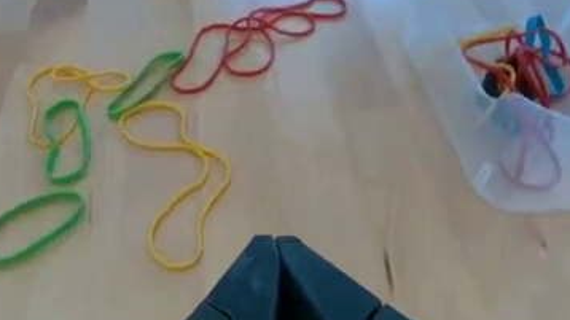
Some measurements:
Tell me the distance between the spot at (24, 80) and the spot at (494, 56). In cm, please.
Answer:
~35.2 cm
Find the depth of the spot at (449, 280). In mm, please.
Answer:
Close to 280 mm.
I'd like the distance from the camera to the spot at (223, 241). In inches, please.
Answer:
The camera is 11.2 in from the spot at (223, 241).
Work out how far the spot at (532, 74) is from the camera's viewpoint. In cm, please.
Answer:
It's roughly 36.5 cm from the lens.
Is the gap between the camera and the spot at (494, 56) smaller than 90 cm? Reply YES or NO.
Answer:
YES.
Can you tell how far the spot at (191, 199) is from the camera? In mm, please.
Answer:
302 mm from the camera.
